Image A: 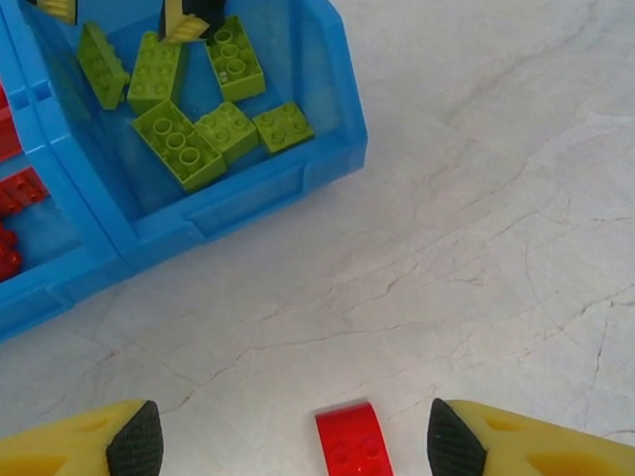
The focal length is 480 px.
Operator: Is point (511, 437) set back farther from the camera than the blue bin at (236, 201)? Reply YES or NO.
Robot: NO
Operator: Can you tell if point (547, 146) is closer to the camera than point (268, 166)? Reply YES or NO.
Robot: NO
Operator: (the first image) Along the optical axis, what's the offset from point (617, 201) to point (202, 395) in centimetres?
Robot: -5
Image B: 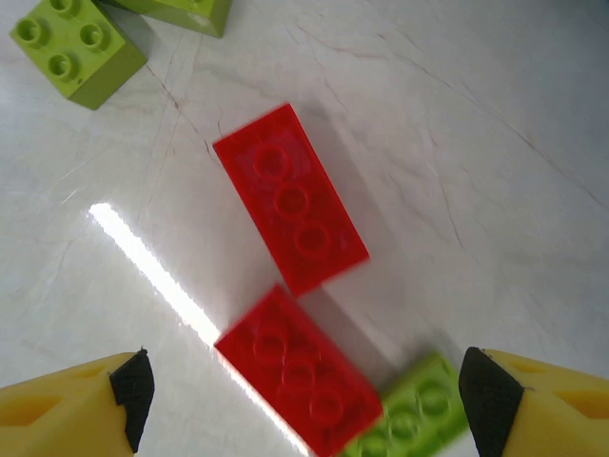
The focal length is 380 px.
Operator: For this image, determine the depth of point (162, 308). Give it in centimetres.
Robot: 16
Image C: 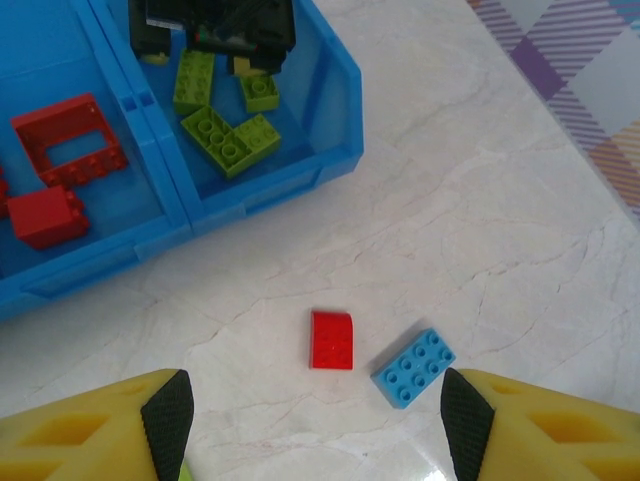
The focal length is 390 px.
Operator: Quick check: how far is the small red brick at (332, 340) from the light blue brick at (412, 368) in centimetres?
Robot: 7
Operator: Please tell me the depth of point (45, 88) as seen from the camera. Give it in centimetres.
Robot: 35
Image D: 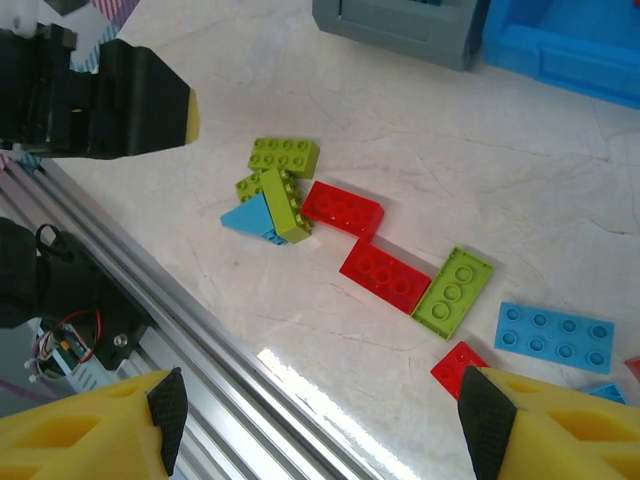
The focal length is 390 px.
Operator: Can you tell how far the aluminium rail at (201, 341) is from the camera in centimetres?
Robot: 38
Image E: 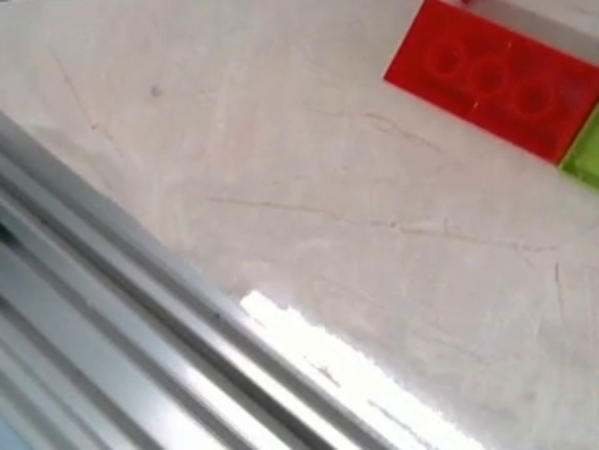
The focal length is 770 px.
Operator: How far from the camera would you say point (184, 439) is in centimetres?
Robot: 32
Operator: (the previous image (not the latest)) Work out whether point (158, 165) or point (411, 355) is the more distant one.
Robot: point (158, 165)
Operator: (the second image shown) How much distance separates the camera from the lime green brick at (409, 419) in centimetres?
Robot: 15
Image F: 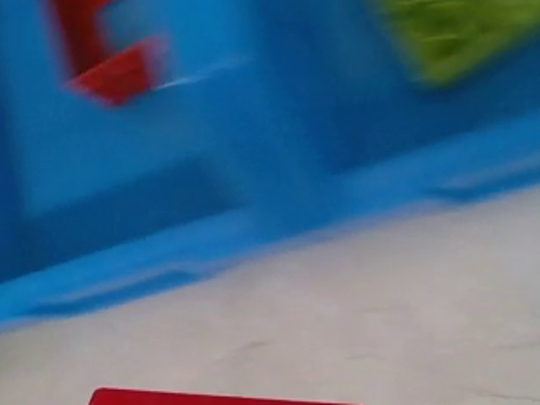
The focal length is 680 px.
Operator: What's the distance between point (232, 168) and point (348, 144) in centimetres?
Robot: 8
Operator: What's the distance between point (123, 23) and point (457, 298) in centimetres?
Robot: 19
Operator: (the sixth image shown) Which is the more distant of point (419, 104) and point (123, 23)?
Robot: point (123, 23)
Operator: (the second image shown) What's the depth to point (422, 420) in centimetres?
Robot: 15
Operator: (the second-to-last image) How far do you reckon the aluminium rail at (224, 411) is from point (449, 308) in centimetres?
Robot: 10
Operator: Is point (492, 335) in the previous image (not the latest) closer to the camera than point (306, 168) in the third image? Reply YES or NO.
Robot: YES
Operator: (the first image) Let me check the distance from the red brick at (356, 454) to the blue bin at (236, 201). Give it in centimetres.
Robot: 15
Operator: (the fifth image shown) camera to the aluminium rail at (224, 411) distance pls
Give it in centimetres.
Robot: 31
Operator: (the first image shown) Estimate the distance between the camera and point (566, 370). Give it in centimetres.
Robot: 28
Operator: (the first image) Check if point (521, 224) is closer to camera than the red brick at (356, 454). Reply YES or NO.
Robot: NO
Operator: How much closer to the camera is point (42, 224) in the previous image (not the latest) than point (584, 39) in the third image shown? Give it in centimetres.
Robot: 10
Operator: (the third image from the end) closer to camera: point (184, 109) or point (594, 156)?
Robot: point (184, 109)
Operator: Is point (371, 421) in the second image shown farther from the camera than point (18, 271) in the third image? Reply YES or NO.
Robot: NO
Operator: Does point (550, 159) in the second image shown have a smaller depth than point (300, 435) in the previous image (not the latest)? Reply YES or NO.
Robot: YES
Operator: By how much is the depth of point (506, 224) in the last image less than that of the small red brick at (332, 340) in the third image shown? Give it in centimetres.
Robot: 6
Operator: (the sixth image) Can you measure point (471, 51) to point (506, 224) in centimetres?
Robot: 6
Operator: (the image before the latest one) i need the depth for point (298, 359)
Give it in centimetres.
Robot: 30
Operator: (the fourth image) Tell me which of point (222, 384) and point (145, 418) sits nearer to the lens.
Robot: point (145, 418)
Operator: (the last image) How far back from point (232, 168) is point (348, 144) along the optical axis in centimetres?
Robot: 7
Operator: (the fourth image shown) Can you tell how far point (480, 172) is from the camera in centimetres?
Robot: 31
